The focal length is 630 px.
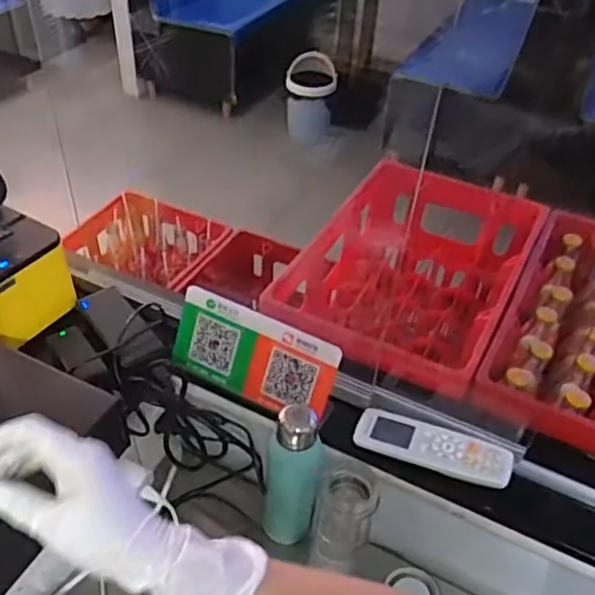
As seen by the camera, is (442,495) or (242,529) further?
(242,529)

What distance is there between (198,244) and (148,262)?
0.109 meters

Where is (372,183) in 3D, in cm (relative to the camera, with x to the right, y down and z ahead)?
(12.3, -18.8, 108.4)

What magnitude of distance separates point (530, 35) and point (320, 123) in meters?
0.897

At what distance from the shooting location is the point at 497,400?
0.725m

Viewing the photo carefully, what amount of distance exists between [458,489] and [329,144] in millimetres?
2313

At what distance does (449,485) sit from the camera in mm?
644

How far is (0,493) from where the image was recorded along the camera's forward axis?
36.0 centimetres

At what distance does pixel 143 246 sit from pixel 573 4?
1.508 metres

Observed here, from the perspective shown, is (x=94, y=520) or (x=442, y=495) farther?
(x=442, y=495)

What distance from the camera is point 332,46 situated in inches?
106.54

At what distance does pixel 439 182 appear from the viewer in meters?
1.030

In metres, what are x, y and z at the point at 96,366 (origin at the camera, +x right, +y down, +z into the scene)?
(-0.232, 0.080, 0.704)

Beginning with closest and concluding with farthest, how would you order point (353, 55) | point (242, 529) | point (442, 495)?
point (442, 495)
point (242, 529)
point (353, 55)

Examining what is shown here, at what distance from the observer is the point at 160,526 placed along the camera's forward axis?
0.378 m

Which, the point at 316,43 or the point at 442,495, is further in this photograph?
the point at 316,43

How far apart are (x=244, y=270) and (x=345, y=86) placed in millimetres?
1622

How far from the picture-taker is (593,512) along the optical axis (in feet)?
2.099

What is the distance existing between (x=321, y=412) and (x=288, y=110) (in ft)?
7.844

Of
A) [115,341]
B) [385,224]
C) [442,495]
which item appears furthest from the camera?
[385,224]

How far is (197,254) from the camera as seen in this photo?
4.231 feet

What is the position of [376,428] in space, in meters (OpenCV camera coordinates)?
(0.087, 0.145, 0.691)

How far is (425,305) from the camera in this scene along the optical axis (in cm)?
103.7
